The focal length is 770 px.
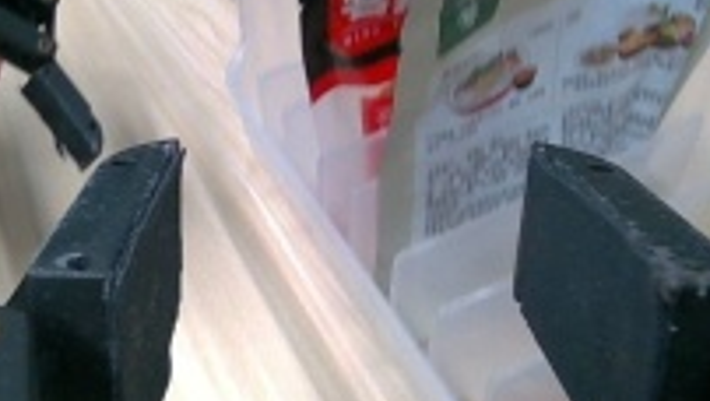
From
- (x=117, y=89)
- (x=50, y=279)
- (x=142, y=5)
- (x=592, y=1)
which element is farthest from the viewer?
(x=142, y=5)

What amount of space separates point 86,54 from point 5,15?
0.515 feet

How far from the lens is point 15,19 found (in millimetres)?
269

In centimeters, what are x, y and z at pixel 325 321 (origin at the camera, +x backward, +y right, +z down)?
(-29.8, -1.2, 4.6)

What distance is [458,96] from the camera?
8.45 inches

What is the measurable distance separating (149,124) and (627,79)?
230mm

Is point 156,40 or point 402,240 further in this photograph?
point 156,40

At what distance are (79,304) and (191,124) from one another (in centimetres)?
31.7

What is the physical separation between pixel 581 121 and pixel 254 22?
0.14 m

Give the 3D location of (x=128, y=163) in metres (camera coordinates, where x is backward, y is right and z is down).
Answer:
(-0.091, -0.028, -0.004)

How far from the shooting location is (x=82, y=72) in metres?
0.41

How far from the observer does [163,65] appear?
1.348 feet

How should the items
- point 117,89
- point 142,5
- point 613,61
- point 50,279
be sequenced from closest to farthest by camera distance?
point 50,279 < point 613,61 < point 117,89 < point 142,5

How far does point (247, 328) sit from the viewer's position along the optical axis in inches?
11.67

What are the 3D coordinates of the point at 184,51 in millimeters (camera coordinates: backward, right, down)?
(-418, -96, -84)

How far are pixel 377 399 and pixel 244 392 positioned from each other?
0.156ft

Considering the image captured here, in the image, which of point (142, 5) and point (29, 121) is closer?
point (29, 121)

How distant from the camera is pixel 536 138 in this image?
248 mm

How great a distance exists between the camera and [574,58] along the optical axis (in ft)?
0.76

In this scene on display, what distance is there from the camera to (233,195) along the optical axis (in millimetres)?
343

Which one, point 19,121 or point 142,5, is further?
point 142,5

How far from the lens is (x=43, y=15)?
0.921 ft
